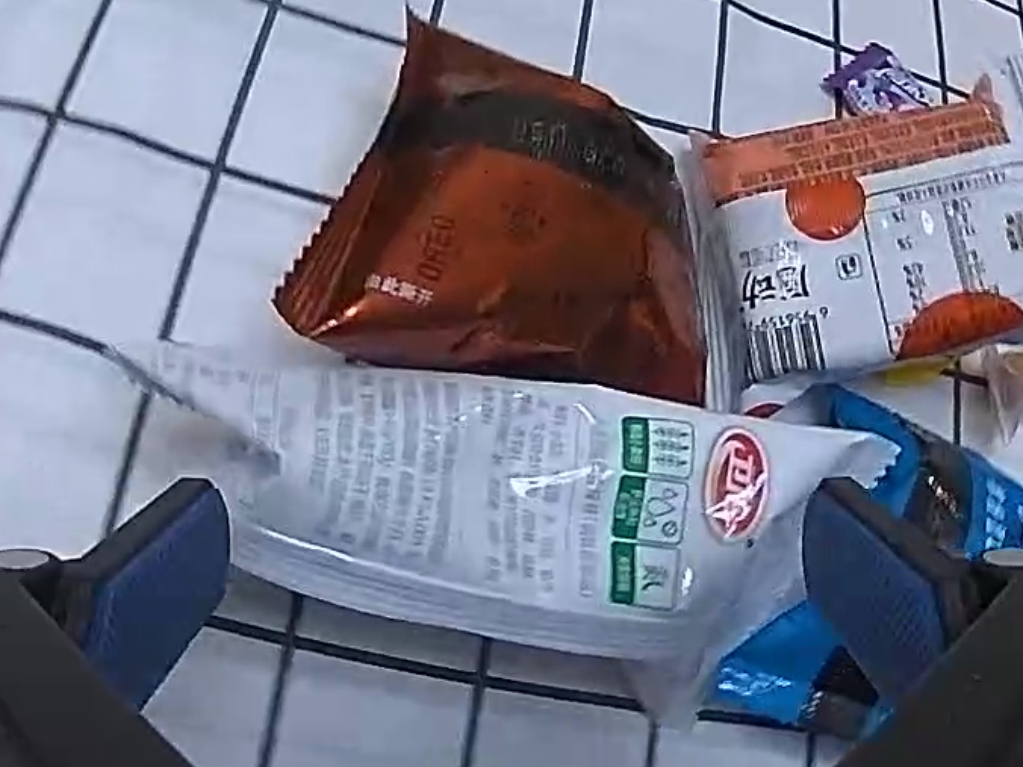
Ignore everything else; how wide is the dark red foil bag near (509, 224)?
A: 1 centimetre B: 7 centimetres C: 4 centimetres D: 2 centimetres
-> B: 7 centimetres
